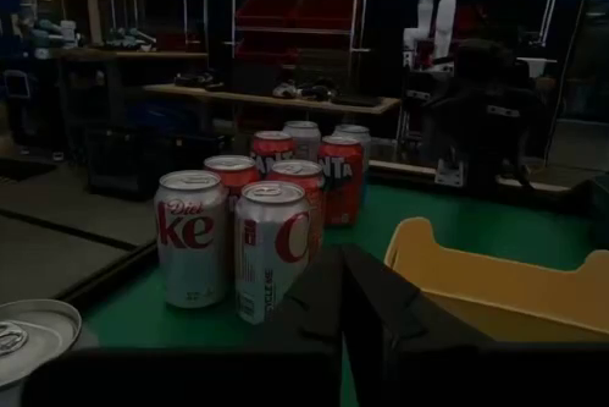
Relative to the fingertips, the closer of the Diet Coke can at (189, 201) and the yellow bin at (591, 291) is the Diet Coke can.
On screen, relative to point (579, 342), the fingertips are higher.
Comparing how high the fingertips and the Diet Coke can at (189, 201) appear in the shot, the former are lower.
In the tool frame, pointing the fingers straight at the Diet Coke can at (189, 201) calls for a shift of 11.1 cm to the left and 6.6 cm down.
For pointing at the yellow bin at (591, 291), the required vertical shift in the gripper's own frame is down.
